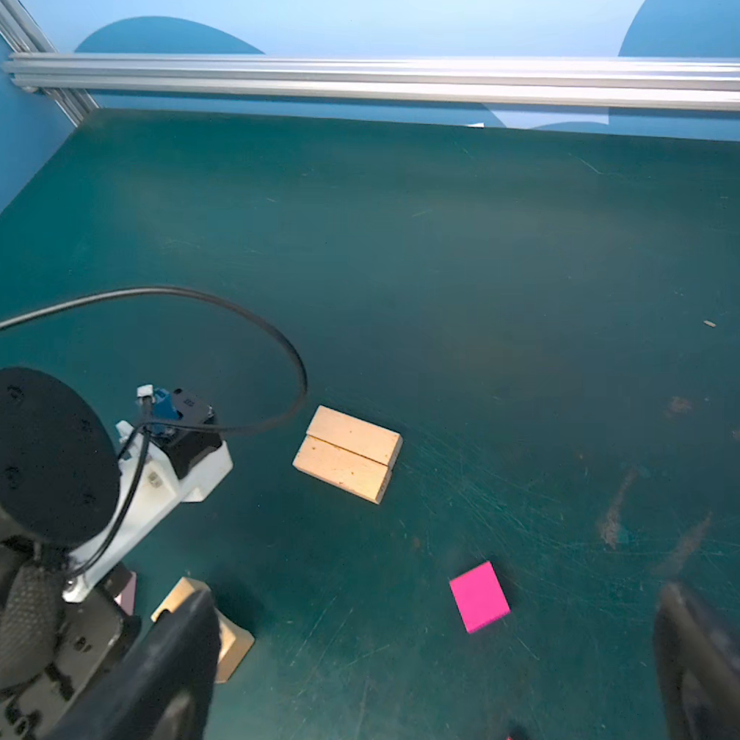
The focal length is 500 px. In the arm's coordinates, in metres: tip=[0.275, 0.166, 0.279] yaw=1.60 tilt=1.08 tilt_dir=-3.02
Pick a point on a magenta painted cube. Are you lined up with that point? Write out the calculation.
Magenta painted cube: pixel (479, 595)
Where the gripper would land if lowered vertically: (490, 673)
Gap right in the image ≈ -0.002 m
Gap up in the image ≈ 0.040 m
Image right, in the arm's axes = (cos(yaw), sin(yaw)) = (cos(1.60), sin(1.60)) = (-0.029, 1.000)
Image up, in the arm's axes = (-sin(yaw), cos(yaw)) = (-1.000, -0.029)
Move = gap right · image right + gap up · image up = -0.002 · (-0.029, 1.000) + 0.040 · (-1.000, -0.029) = (-0.040, -0.003) m
Target = tip + move = (0.275, 0.166) + (-0.040, -0.003) = (0.235, 0.163) m
Length of the move = √((-0.040)² + (-0.003)²) = 0.040 m
Lined up (within 0.02 m)? 0.040 ≥ 0.02, so no
